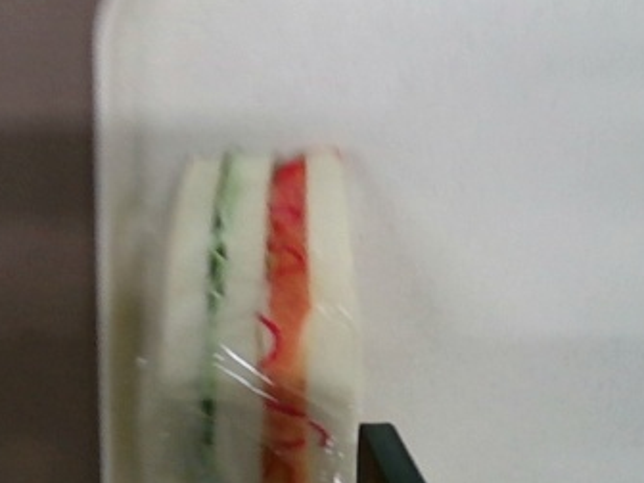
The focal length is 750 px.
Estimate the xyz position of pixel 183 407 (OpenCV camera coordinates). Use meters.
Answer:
(-0.034, 0.040, 0.180)

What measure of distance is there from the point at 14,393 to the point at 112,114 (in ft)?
0.343

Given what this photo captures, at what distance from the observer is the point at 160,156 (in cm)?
22.8

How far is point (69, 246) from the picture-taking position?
9.32 inches

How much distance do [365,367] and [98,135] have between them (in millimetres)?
115

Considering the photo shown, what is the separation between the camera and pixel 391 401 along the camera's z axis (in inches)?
10.07

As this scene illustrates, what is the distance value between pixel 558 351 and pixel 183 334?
13.2 centimetres

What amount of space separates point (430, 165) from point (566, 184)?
0.043 metres

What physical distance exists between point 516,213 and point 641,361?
0.218 feet

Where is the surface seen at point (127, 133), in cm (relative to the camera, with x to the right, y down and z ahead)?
(-6.1, -3.4, 22.5)

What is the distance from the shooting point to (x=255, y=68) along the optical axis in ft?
0.732

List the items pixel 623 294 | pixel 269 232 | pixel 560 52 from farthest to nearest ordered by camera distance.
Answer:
pixel 623 294 > pixel 560 52 > pixel 269 232

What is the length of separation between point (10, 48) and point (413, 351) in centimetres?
16.1

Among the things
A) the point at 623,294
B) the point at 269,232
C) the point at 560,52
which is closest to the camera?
the point at 269,232

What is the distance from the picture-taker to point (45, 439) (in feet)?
0.837

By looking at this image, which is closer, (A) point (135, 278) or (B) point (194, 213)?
(B) point (194, 213)

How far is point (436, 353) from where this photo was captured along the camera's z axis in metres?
0.253

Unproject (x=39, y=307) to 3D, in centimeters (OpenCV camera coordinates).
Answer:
(-9.5, 2.2, 24.2)

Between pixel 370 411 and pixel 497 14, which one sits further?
pixel 370 411

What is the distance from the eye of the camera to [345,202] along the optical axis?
230 mm

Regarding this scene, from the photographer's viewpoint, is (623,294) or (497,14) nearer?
(497,14)

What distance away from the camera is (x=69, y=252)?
237mm

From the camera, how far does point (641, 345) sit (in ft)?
0.843
